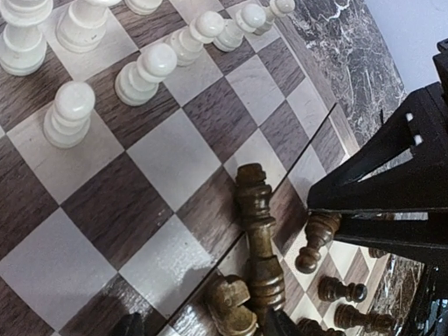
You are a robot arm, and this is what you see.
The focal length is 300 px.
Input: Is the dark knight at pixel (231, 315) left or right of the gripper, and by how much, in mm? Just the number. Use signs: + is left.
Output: -10
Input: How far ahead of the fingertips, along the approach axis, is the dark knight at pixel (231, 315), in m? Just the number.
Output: 0.010
